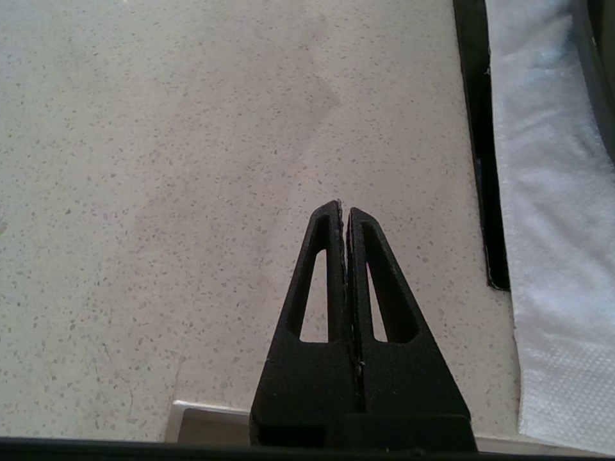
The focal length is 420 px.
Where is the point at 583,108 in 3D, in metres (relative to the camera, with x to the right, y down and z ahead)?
(0.249, -0.110, 0.378)

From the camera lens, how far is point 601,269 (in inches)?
12.01

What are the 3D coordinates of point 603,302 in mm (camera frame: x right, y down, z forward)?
(209, 51, 295)

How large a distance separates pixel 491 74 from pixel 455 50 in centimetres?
5.0

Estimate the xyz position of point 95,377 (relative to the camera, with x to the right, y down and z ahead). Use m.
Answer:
(-0.136, 0.094, 0.260)

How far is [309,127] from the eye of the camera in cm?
37.1

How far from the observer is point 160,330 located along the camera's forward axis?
27.6cm

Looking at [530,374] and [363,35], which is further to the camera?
[363,35]

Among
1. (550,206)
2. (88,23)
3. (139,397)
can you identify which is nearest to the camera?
(139,397)

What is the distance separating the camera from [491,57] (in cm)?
42.2

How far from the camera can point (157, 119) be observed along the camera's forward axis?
36.3cm

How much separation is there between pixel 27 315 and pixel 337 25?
395mm

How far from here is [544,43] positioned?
41.7 centimetres

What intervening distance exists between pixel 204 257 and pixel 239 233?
32 mm

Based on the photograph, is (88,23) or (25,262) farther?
(88,23)

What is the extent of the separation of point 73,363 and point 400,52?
40.1 cm

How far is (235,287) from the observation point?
0.293 meters

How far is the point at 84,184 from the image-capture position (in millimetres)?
327

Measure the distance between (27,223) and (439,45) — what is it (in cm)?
42.1

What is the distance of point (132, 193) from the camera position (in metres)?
0.324

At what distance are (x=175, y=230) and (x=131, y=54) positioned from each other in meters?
0.209

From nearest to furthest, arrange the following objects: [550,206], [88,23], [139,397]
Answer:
[139,397] < [550,206] < [88,23]

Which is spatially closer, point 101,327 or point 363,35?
point 101,327
